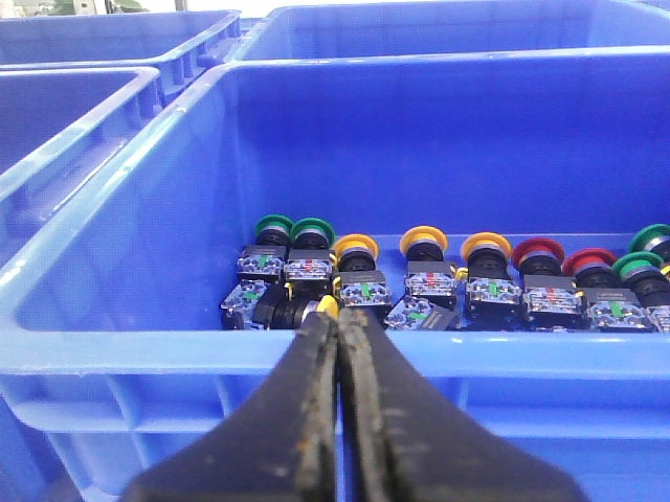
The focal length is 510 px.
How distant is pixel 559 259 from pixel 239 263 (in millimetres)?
246

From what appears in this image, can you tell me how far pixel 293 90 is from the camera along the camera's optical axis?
0.409m

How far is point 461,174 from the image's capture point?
440 mm

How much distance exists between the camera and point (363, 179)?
447mm

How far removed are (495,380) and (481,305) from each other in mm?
228

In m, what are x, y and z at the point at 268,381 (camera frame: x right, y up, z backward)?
(-0.011, -0.026, -0.088)

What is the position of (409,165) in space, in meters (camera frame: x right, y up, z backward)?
(0.063, 0.053, -0.438)

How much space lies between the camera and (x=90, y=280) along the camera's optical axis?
205 millimetres

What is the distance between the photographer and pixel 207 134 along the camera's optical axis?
0.351 metres

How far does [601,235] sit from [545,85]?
0.152m

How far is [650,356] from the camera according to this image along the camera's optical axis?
0.131 meters

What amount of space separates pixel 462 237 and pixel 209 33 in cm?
34.0

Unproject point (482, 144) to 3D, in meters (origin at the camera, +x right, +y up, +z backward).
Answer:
(0.121, 0.069, -0.426)

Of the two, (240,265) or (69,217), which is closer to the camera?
(69,217)

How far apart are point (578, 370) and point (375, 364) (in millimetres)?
66

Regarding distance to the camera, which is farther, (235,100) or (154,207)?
(235,100)

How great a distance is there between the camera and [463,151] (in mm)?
429

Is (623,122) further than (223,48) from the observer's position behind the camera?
No

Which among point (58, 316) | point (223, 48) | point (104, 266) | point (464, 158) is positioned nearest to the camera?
point (58, 316)

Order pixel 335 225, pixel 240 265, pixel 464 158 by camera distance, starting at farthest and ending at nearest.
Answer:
pixel 335 225 → pixel 464 158 → pixel 240 265

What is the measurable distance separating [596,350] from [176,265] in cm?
22.3

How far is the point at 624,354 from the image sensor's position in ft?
0.433

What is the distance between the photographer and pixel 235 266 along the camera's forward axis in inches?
15.83
